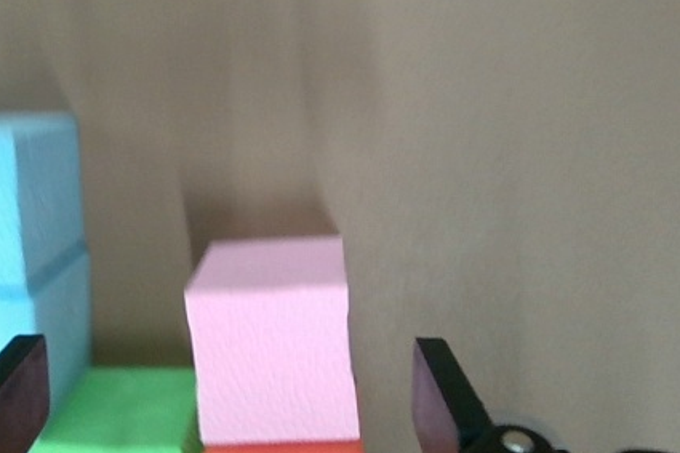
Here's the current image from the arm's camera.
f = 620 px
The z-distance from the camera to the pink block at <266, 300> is 21 cm.
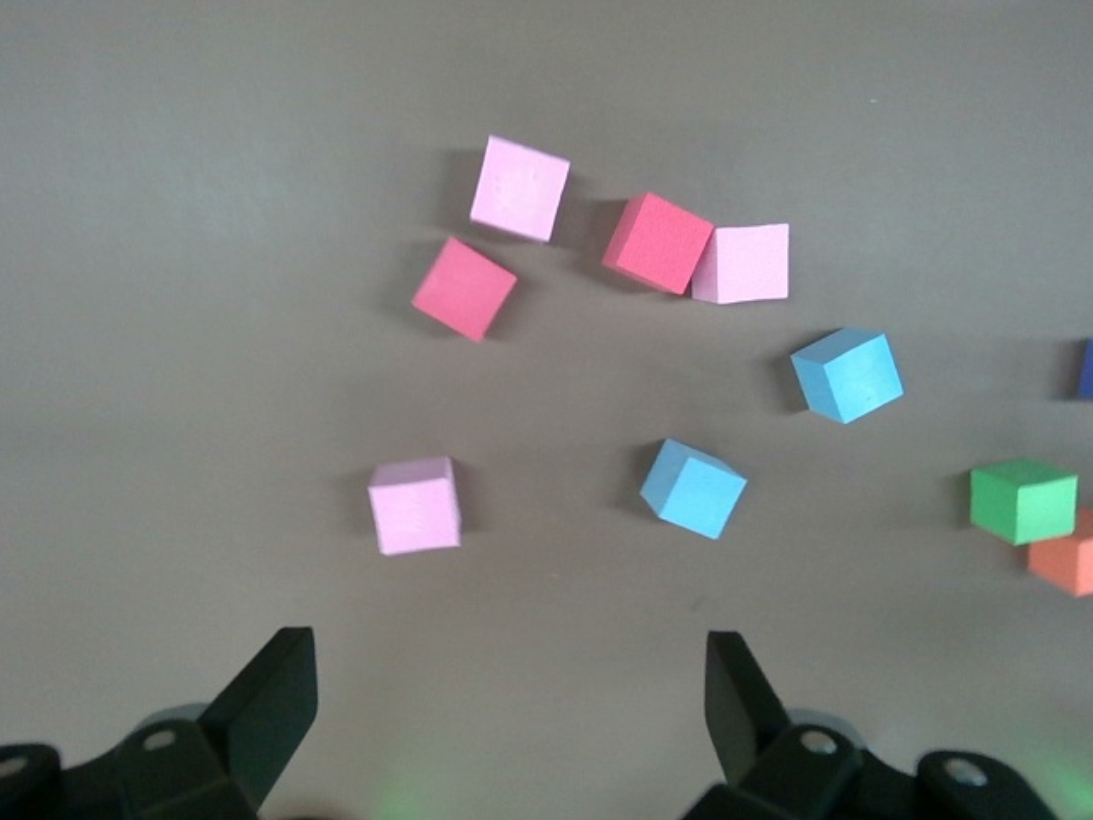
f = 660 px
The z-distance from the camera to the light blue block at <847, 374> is 56 cm.
